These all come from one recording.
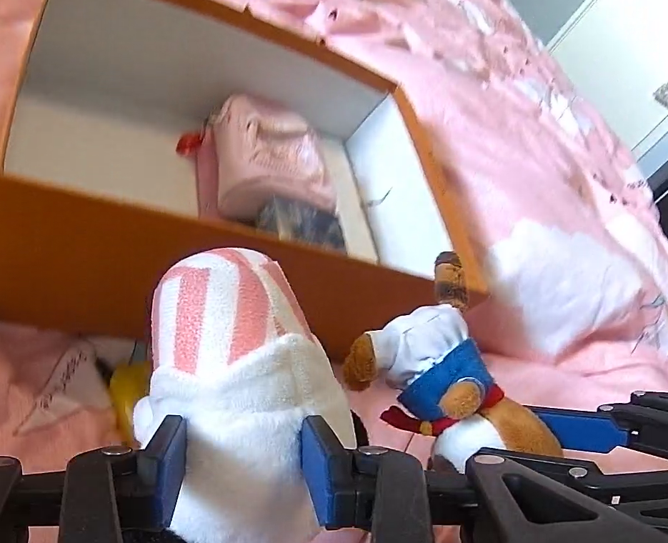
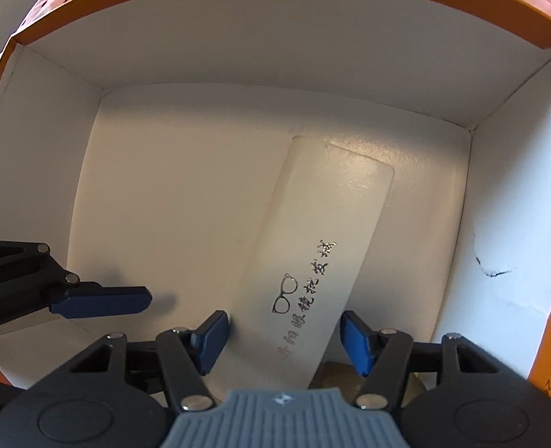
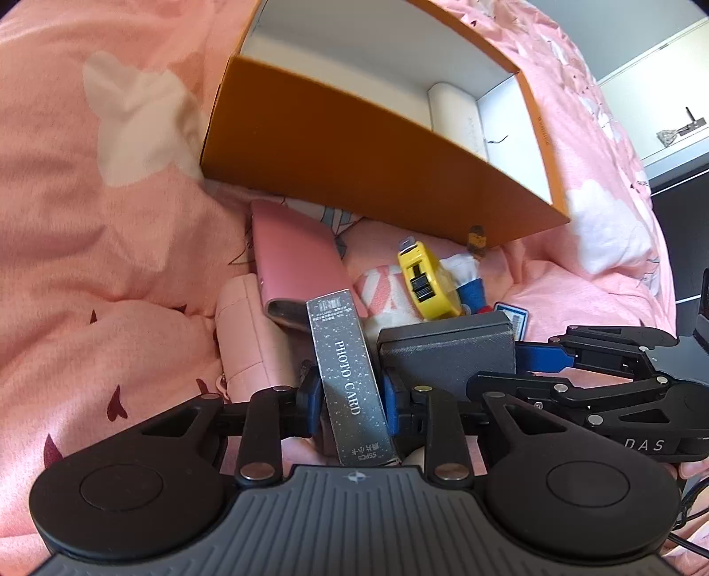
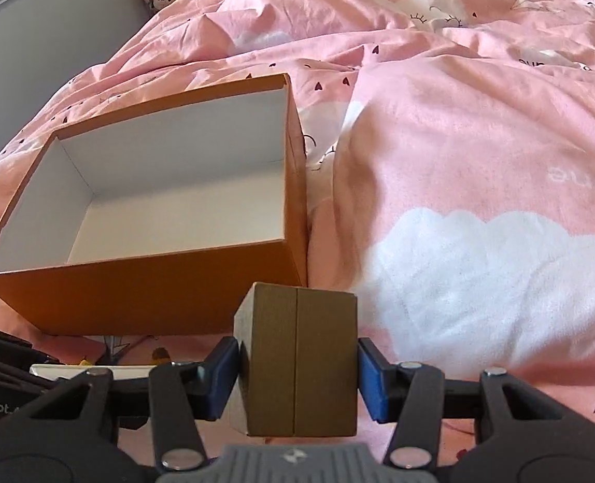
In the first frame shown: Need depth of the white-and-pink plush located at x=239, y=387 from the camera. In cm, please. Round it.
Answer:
14 cm
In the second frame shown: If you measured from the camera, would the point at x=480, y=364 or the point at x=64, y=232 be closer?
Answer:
the point at x=480, y=364
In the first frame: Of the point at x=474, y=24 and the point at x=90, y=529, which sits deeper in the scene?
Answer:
the point at x=474, y=24
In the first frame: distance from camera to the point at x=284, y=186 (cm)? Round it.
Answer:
36 cm
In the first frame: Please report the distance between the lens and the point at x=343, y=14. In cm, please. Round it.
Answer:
63 cm
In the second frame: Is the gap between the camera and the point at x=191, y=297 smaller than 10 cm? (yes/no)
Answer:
no
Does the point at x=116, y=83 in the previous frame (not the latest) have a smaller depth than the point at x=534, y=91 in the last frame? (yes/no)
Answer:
yes
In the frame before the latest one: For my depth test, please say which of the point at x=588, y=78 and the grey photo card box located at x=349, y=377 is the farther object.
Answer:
the point at x=588, y=78
